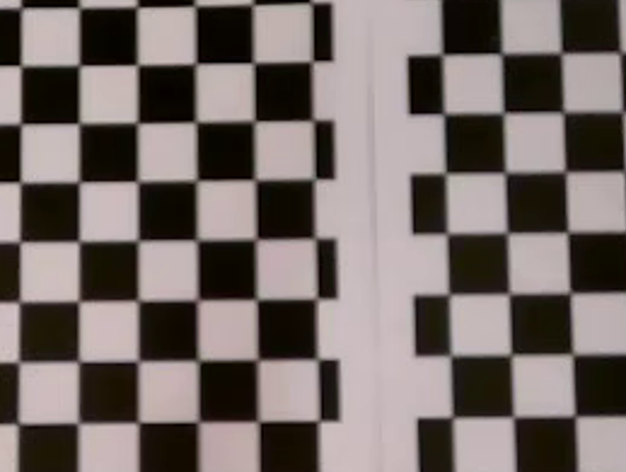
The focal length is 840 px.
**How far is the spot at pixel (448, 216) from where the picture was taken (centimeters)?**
I'd estimate 10.5 cm.

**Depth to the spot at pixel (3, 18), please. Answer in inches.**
3.9 in from the camera.

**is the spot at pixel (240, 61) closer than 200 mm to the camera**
yep

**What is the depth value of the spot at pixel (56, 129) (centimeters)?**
Approximately 9.9 cm.

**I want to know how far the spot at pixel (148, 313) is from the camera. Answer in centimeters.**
The depth is 10.0 cm.

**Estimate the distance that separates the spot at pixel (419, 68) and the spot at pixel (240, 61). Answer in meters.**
I get 0.022 m.

